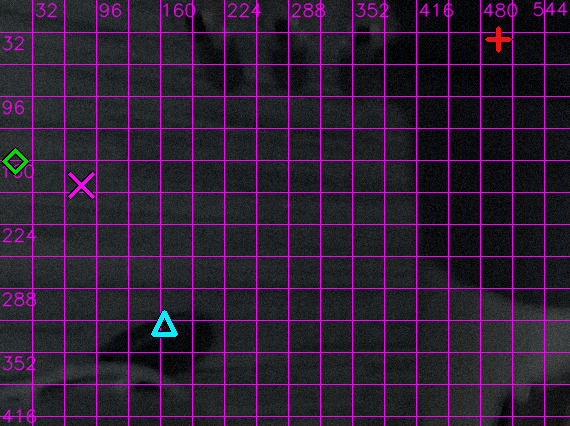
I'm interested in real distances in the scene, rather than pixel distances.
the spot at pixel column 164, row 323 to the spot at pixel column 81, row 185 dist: 18 centimetres
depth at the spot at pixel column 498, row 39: 4 centimetres
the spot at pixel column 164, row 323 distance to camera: 55 centimetres
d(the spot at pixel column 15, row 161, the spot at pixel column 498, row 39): 61 centimetres
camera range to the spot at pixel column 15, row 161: 56 centimetres
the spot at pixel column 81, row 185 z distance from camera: 57 centimetres
